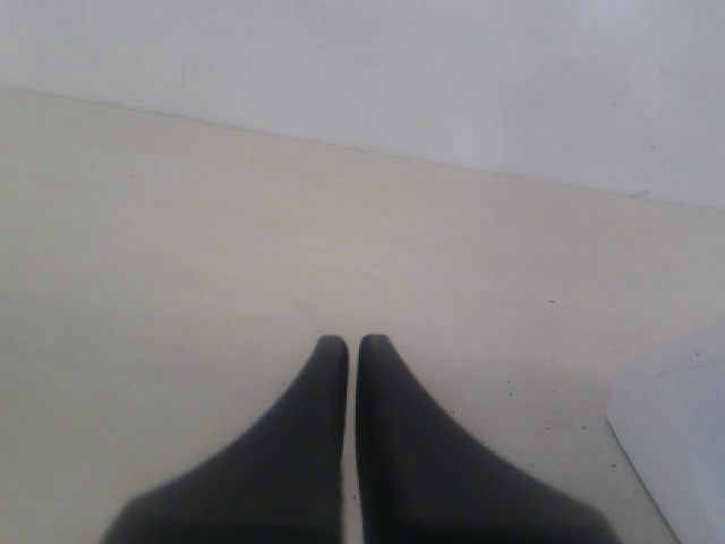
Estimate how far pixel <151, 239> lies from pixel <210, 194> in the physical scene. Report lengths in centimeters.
around 9.5 cm
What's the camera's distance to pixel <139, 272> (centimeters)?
around 42.9 cm
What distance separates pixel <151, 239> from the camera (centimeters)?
around 46.6 cm
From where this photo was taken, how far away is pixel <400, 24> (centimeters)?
around 60.5 cm
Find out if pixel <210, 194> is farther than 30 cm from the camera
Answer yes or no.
yes
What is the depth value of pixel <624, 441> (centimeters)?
around 36.4 cm
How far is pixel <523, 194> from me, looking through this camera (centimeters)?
around 68.2 cm
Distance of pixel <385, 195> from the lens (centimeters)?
around 61.3 cm
